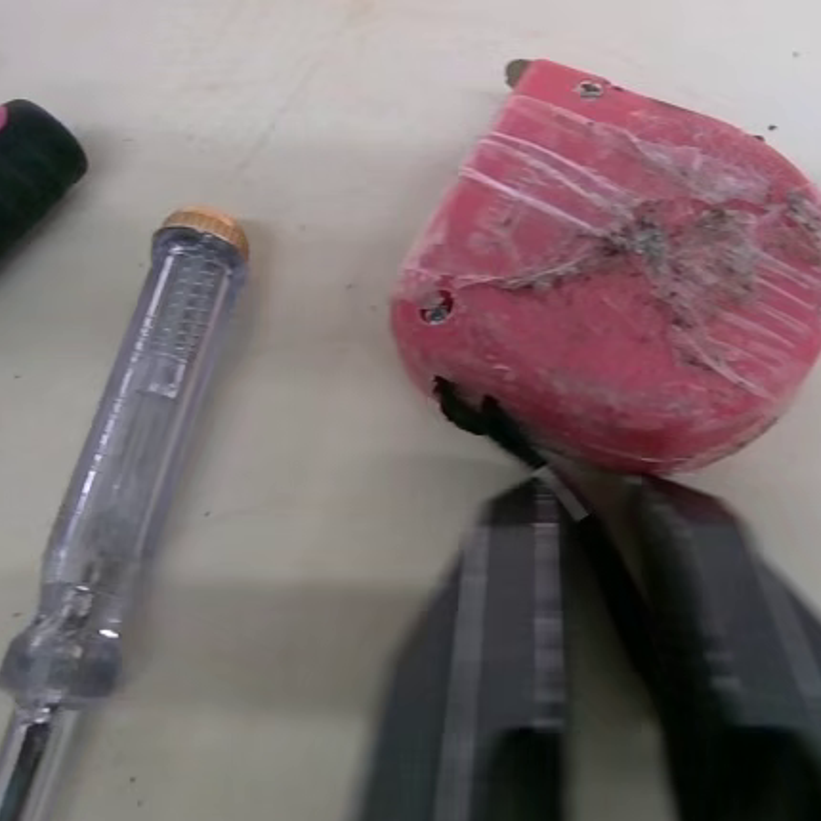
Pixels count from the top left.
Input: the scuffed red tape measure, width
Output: 5.2 cm
